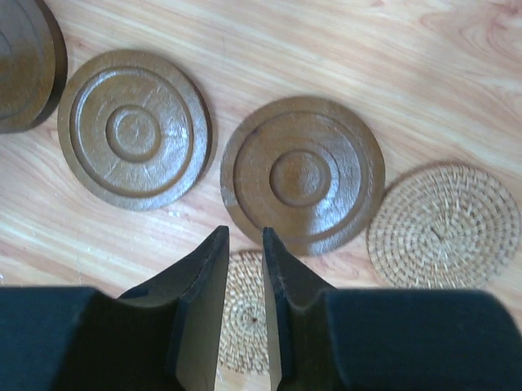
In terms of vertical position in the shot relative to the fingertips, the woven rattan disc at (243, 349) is further down.
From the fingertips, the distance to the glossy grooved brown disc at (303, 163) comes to 3.3 in.
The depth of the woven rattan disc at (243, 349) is 10.2 in.
